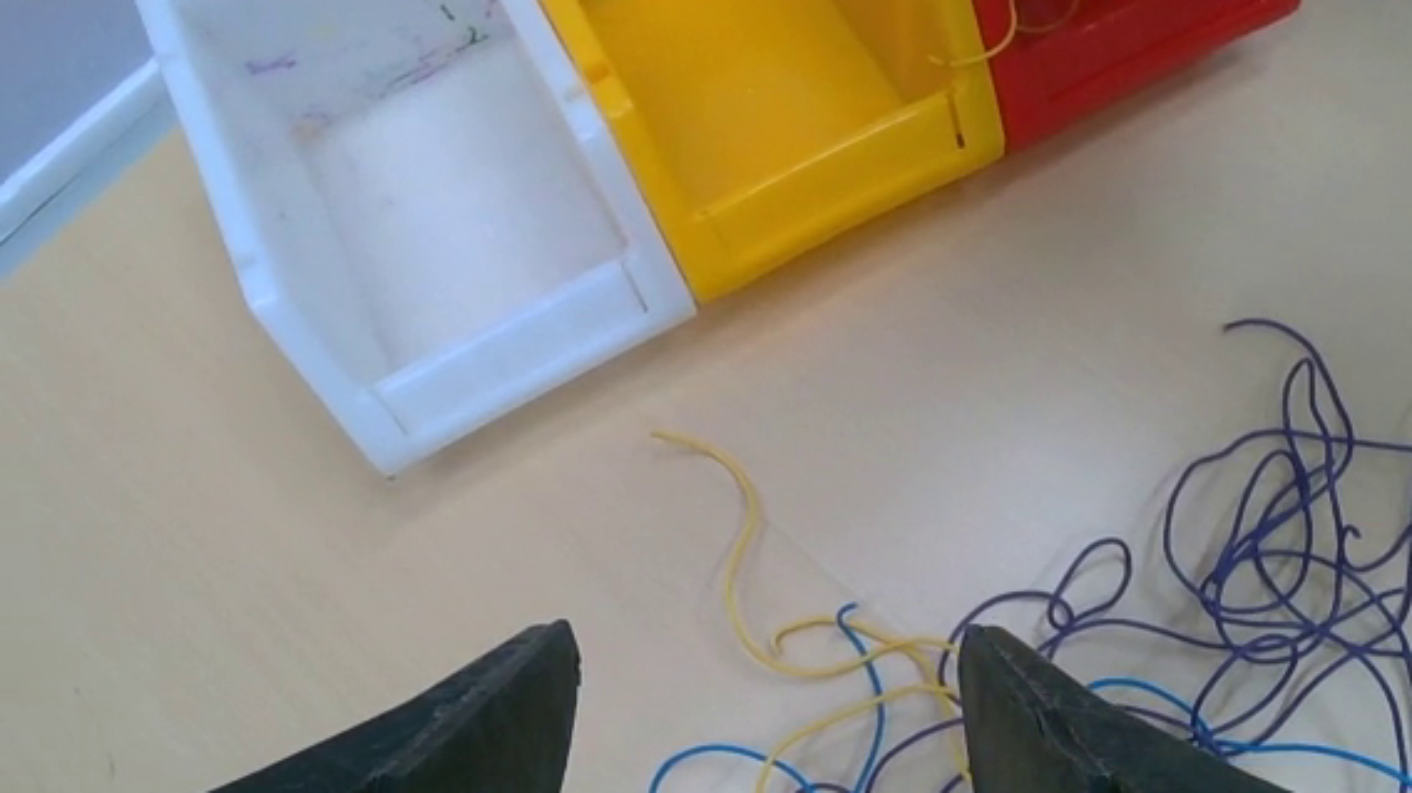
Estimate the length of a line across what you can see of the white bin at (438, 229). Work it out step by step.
Physical size ≈ 11.9 cm
Edges: (229, 249), (572, 68)
Size in the image = √((572 - 229)² + (249 - 68)²) = 388 px
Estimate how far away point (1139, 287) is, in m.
0.345
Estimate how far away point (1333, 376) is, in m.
0.330
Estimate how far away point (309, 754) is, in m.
0.095
